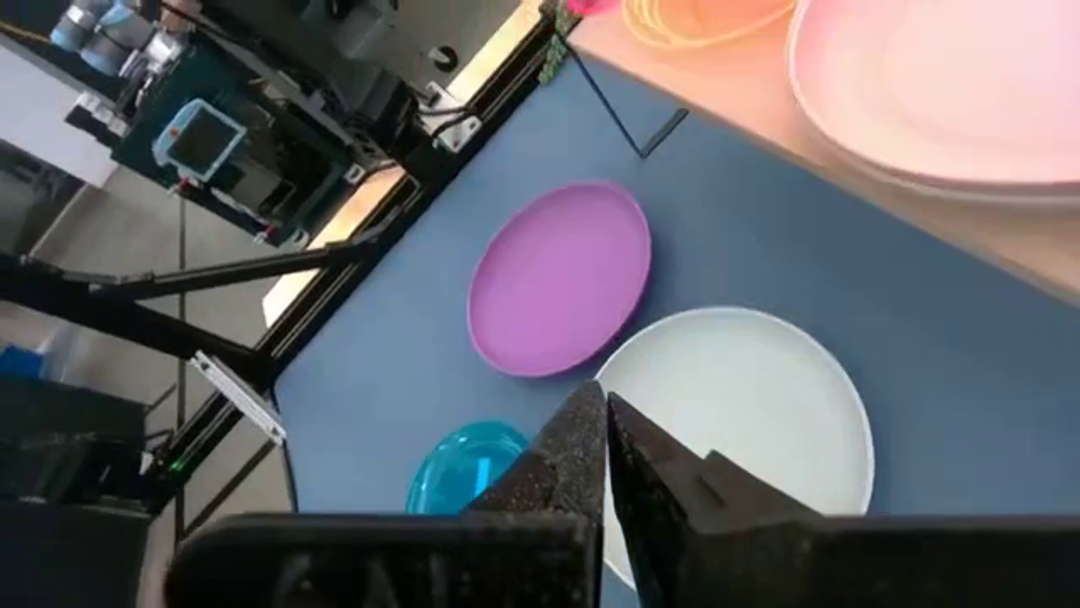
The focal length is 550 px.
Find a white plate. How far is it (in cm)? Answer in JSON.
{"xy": [721, 370], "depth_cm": 38.9}
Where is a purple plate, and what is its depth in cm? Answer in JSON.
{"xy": [557, 287], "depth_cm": 50.9}
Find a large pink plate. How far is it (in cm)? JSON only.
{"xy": [935, 81], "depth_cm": 24.1}
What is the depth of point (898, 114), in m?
0.232
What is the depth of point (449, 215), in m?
0.671
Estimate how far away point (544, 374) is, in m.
0.461
